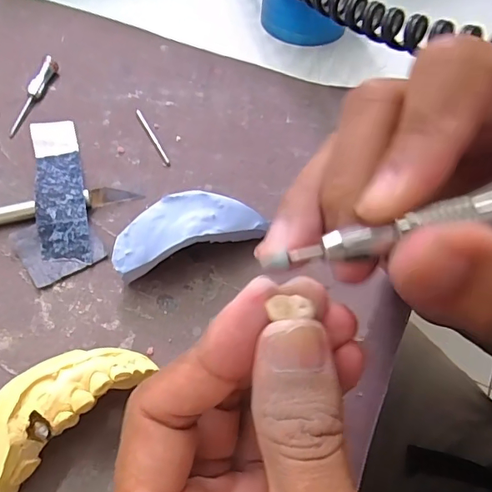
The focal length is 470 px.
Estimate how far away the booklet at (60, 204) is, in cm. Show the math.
Endpoints: (31, 124), (68, 277)
Actual span ≈ 7.4 cm
Span in pixels = sqrt((68 - 31)^2 + (277 - 124)^2) = 157 px
Distance = focal length * actual span / span in pixels = 470 * 7.4 / 157 = 22.2 cm
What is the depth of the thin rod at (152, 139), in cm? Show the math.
Endpoints: (136, 109), (169, 166)
Actual span ≈ 3.5 cm
Span in pixels = sqrt((169 - 136)^2 + (166 - 109)^2) = 66 px
Distance = focal length * actual span / span in pixels = 470 * 3.5 / 66 = 24.9 cm
